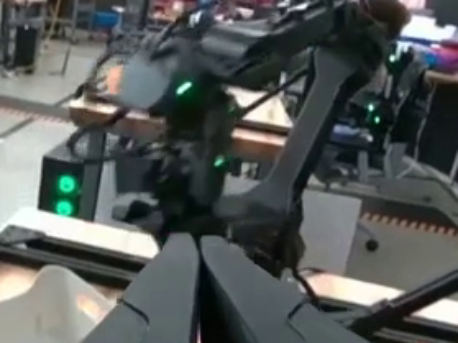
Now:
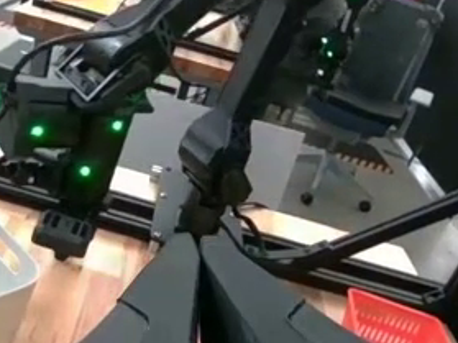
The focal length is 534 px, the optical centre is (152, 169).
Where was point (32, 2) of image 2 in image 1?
[85, 97]
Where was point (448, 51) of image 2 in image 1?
out of view
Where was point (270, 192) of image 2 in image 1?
[332, 262]
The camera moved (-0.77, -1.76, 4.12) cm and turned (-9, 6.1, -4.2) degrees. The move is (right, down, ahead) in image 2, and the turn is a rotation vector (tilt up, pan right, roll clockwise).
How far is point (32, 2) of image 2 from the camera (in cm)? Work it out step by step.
In image 1: (85, 97)
Lens distortion: small
Corrected for the turn = (85, 97) rotated by (9, -6.1, 4.2) degrees = (32, -1)
Disparity in y = -1 - 2 = -3 px, too small to triangulate
Depth ≈ 175.7 cm
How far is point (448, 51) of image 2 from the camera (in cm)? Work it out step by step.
In image 1: out of view, so can't triangulate
Depth ≈ 372.2 cm
